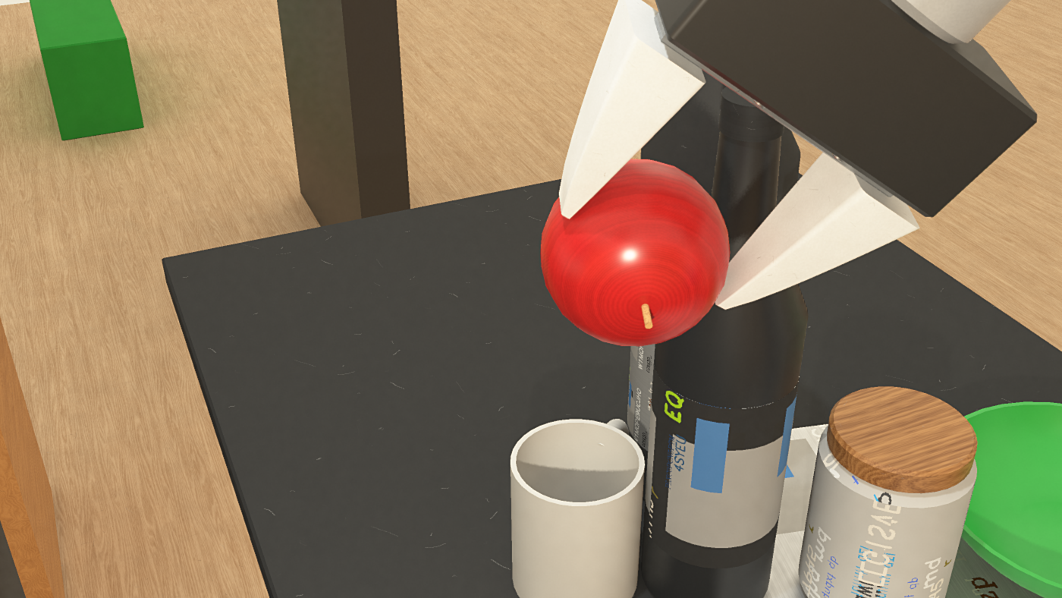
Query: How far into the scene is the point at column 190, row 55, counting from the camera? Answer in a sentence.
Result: The point at column 190, row 55 appears at a camera distance of 3930 mm.
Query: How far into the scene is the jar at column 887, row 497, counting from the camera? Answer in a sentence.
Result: The jar at column 887, row 497 appears at a camera distance of 588 mm.
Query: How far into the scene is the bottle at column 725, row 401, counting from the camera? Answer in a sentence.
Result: The bottle at column 725, row 401 appears at a camera distance of 571 mm.
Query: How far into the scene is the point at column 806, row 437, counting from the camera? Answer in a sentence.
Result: The point at column 806, row 437 appears at a camera distance of 790 mm.
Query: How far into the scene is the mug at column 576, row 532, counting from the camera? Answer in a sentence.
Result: The mug at column 576, row 532 appears at a camera distance of 616 mm.
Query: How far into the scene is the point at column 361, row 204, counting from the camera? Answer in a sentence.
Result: The point at column 361, row 204 appears at a camera distance of 2408 mm.
